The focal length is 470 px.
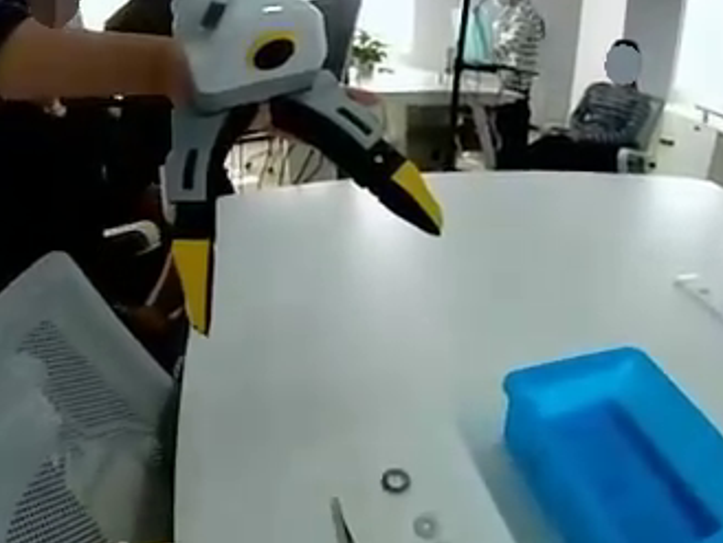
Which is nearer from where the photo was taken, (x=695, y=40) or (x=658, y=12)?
(x=658, y=12)

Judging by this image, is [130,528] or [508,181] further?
[508,181]

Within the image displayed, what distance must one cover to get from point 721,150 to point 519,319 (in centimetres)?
300.8

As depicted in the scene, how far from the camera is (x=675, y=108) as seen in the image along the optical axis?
110.32 inches

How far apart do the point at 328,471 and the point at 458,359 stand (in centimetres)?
15.5

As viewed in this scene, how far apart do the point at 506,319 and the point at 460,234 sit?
207 mm

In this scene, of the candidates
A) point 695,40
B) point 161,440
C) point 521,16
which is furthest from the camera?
point 695,40

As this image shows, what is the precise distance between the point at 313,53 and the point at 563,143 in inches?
87.61

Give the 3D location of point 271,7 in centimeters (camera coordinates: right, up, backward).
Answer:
(-5.5, 14.3, -22.0)

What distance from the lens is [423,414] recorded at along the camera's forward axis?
33.1 cm

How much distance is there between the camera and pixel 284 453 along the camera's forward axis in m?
0.304

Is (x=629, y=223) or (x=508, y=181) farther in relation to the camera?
(x=508, y=181)

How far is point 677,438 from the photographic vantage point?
9.95 inches

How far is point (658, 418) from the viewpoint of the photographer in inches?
10.78

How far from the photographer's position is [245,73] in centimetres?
23.3

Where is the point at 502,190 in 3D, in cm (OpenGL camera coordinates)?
(24.0, 14.8, -78.1)

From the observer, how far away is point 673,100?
3754mm

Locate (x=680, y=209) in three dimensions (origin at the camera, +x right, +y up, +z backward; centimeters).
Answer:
(60.5, 14.5, -74.6)

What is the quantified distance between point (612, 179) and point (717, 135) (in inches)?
91.97

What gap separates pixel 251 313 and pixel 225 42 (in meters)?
0.295

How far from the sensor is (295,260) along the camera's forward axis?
559 mm

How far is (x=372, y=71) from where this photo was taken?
9.851ft

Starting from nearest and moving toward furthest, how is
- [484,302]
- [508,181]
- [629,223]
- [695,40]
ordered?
1. [484,302]
2. [629,223]
3. [508,181]
4. [695,40]
